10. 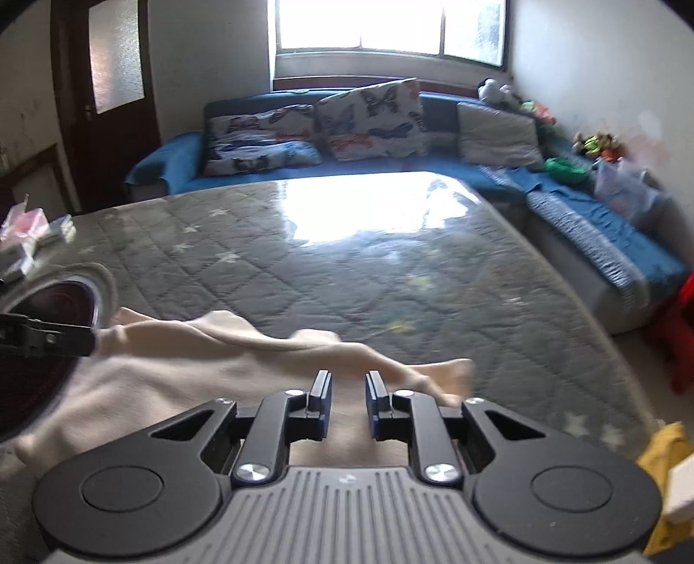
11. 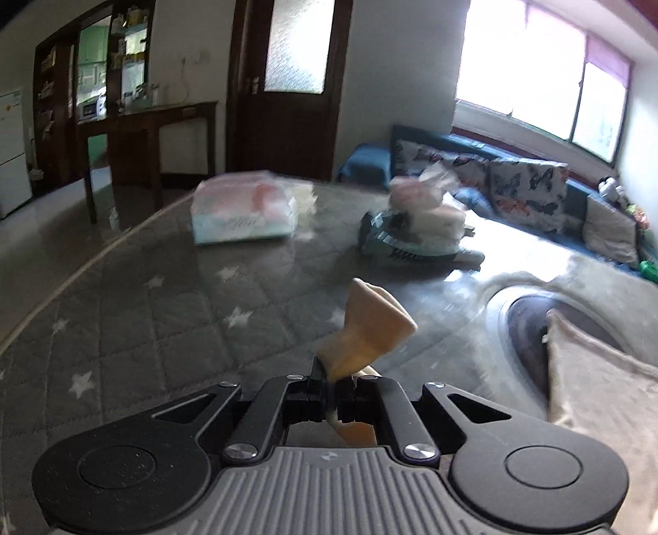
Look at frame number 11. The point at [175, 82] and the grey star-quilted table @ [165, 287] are 255.6cm apart.
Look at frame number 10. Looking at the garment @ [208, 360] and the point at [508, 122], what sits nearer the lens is the garment @ [208, 360].
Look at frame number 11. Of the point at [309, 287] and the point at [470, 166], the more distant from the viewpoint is the point at [470, 166].
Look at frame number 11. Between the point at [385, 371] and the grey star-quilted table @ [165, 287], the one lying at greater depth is the grey star-quilted table @ [165, 287].
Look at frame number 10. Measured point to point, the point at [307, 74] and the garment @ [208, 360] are 260.2cm apart.
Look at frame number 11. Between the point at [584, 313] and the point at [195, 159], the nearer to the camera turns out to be the point at [584, 313].
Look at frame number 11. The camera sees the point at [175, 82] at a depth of 183.5cm.
